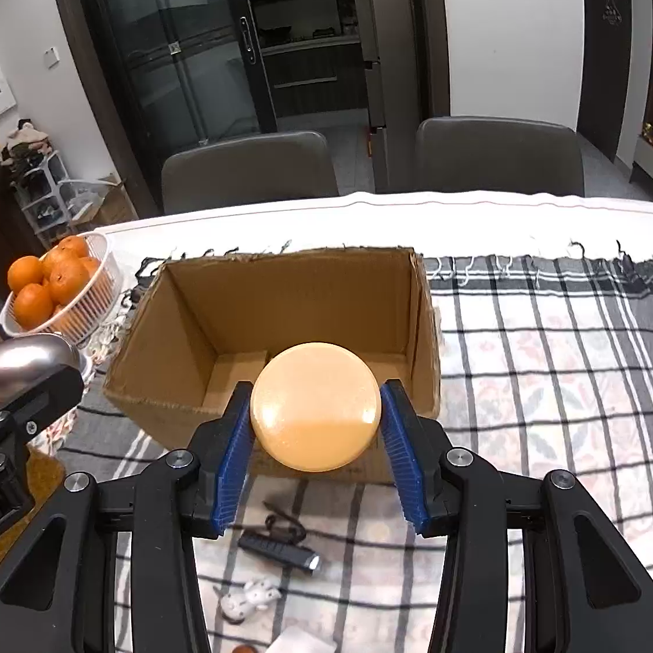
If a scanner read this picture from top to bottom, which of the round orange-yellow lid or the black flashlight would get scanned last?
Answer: the black flashlight
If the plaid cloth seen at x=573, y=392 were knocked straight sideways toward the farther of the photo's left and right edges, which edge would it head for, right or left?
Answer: left
